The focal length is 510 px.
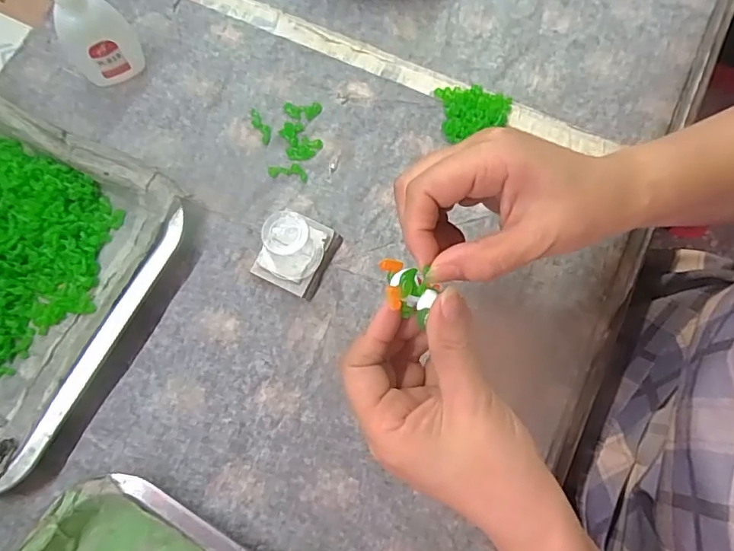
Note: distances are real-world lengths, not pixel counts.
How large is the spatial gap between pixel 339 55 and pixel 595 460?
347mm

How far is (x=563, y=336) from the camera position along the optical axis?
1.069 feet

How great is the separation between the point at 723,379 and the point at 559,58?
255mm

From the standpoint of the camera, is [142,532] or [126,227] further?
[126,227]

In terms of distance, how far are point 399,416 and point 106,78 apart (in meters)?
0.320

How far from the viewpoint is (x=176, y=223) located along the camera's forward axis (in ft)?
1.074

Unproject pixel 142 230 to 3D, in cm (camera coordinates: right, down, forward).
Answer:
(-14.8, -2.9, 33.7)

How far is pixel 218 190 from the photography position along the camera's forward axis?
351mm

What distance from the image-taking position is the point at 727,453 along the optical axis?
230 mm

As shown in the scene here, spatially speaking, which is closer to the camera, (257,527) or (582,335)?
(257,527)

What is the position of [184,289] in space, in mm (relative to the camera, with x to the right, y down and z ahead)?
(-119, 9, 333)

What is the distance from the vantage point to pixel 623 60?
1.251 feet

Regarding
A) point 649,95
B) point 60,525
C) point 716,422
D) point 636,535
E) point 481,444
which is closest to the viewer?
point 481,444

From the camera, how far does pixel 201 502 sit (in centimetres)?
29.6

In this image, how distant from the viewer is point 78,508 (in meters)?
0.280

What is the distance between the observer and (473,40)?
0.387 m

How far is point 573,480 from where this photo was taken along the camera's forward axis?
366 millimetres

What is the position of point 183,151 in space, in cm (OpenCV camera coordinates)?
(-12.9, -8.7, 36.0)

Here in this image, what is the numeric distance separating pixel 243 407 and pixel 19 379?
139 millimetres

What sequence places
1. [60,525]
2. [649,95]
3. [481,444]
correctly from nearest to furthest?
[481,444] < [60,525] < [649,95]

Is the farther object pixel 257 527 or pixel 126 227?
pixel 126 227

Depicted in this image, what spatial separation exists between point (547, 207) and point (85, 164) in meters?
0.286

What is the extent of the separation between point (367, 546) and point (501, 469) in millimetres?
120
